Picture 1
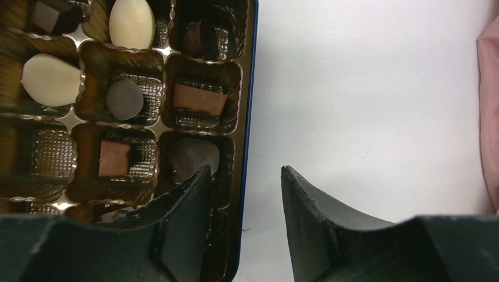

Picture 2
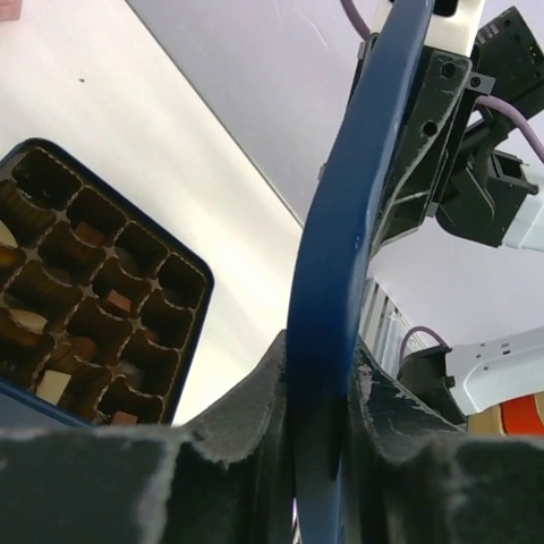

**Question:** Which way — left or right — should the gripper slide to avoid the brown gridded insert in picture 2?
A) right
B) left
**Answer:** A) right

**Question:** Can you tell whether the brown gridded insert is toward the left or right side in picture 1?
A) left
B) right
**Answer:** A) left

